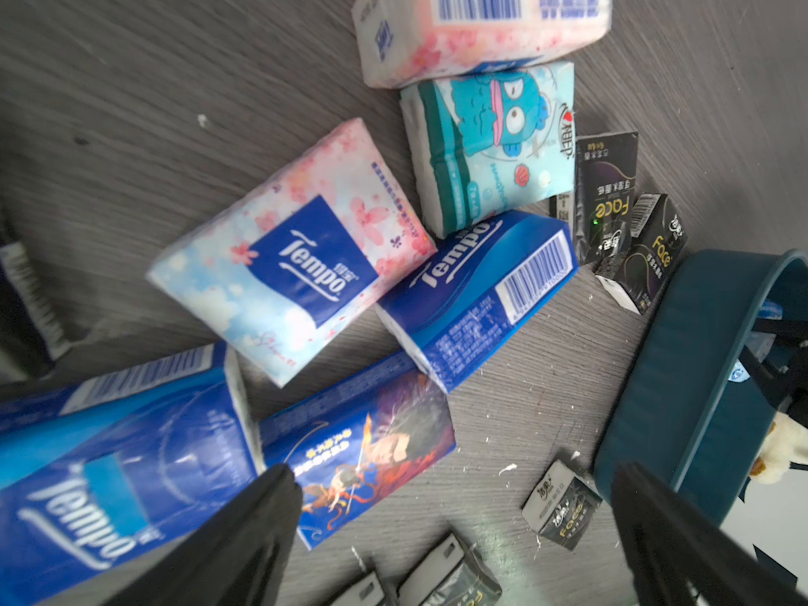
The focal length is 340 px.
[request] If you walked around to the far side and faced the camera, would the black packet at pixel (634, 281) be on your right or left relative to the blue packet at pixel (95, 468)?
[reply] Left.
[request] Rejecting the object shown higher in the frame, which of the blue packet at pixel (95, 468) or the black packet at pixel (634, 281) would be chosen?
[reply] The blue packet.
[request] Going from the top of the image toward the bottom, which do you get to later: the blue packet at pixel (95, 468) or the black packet at pixel (634, 281)?
[reply] The blue packet.
[request] If the black packet at pixel (634, 281) were pushed to the left in the image, would it end up nearer the photo's centre?
[reply] Yes.
